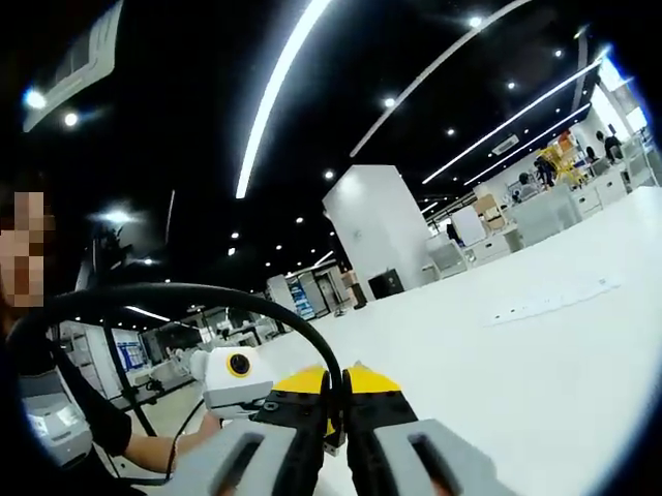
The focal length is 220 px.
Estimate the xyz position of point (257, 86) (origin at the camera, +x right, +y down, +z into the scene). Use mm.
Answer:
(-788, -1817, 1584)

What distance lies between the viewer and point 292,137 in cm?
260.8

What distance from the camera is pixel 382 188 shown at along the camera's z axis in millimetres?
3154

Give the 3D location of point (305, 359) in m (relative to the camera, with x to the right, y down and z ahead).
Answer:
(-0.096, 0.326, 0.691)

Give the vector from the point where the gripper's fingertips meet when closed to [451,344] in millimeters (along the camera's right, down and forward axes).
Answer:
(200, 91, 207)

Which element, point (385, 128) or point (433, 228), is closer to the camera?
point (385, 128)

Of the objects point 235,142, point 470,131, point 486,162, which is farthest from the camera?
point 486,162

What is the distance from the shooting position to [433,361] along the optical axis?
312 mm

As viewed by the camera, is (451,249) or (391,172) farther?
(391,172)

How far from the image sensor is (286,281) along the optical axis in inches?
222.54

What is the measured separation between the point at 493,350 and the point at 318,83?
2.734 m

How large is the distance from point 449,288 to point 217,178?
10.412 ft

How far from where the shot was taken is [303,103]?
2.099m

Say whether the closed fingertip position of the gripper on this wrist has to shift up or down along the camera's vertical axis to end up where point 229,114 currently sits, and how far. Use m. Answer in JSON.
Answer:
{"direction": "up", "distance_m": 1.708}

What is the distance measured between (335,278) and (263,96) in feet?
14.371

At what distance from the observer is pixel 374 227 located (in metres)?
3.037

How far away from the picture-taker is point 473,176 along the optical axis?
4648 millimetres

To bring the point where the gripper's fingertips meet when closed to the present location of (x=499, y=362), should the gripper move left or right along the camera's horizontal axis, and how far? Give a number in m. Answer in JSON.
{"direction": "right", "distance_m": 0.202}

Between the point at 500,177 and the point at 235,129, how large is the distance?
6223 mm

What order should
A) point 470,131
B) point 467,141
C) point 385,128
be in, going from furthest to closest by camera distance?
1. point 467,141
2. point 470,131
3. point 385,128

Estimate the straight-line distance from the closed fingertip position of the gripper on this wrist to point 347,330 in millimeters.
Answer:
808

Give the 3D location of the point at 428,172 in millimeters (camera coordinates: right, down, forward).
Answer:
(2363, -2285, 4758)

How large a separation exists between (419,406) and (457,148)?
549.2 cm

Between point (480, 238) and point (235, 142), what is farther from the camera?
point (235, 142)

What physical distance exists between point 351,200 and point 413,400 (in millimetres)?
3242

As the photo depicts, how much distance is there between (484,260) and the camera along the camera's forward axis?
1.894 metres

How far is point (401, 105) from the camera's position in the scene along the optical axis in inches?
98.98
